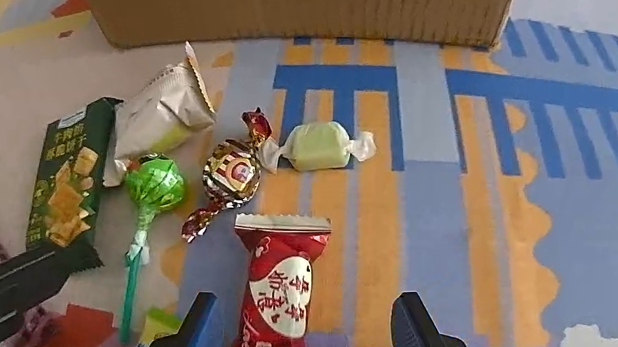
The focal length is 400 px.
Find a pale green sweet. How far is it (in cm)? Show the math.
Pixel: (320, 146)
Opposite edges: (316, 122), (318, 169)
Span in the image = sqrt((318 - 316)**2 + (169 - 122)**2) = 47 px
Actual span ~ 2.0 cm
Distance = focal length * actual span / span in the image = 400 * 2.0 / 47 = 17.0 cm
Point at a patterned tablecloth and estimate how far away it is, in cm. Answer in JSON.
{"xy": [596, 241], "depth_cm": 14.5}
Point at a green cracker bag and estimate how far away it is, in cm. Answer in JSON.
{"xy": [69, 182], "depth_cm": 16.0}
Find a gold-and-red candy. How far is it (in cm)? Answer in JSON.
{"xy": [231, 169], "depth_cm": 15.6}
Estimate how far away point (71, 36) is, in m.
0.246
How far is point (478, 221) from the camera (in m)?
0.155
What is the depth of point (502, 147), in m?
0.171
